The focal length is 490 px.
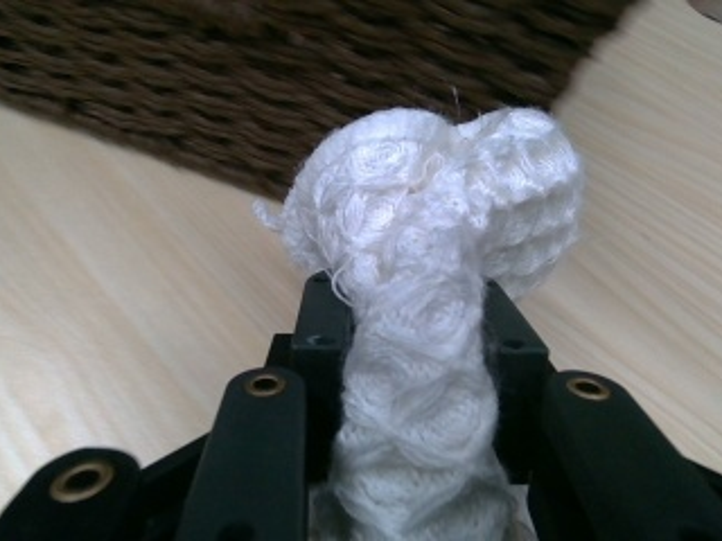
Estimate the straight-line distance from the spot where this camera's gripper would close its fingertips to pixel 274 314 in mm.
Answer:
72

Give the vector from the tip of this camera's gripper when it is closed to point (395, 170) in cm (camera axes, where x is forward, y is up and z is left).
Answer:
(-2.6, 2.4, 0.0)

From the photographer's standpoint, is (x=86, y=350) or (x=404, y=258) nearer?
(x=404, y=258)

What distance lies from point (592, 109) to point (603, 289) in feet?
0.38

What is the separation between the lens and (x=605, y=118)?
257 millimetres

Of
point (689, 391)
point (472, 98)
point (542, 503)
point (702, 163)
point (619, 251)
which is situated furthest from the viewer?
point (702, 163)

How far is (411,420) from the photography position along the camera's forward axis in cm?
7.0

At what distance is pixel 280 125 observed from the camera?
16.9 centimetres

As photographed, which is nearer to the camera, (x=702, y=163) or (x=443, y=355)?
(x=443, y=355)

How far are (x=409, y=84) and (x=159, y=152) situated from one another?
0.11 m

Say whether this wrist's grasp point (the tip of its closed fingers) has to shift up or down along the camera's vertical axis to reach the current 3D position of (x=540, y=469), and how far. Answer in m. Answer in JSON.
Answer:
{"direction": "down", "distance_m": 0.021}

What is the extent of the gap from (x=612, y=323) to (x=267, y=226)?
0.14 m

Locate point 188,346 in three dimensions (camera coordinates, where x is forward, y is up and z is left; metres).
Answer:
(0.163, -0.025, 0.058)

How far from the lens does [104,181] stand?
0.641ft

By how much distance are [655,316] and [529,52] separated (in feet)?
0.40

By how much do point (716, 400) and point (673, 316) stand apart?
0.109ft

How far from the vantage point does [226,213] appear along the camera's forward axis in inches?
7.66

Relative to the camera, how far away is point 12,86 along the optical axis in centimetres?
19.7

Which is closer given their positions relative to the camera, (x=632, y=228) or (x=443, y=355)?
(x=443, y=355)

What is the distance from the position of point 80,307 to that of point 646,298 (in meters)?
0.21

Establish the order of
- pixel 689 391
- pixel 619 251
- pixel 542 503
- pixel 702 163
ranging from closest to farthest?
pixel 542 503 < pixel 689 391 < pixel 619 251 < pixel 702 163

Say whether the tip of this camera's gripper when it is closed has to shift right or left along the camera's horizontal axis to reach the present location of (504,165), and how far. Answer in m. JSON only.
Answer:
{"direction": "right", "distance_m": 0.020}

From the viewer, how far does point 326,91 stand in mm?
153

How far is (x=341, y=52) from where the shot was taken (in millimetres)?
141

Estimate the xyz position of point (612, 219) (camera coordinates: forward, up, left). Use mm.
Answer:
(217, 22, -110)

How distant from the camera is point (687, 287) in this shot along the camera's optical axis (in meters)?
0.20

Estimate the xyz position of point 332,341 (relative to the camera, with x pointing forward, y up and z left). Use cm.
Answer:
(7.6, -1.1, 0.4)
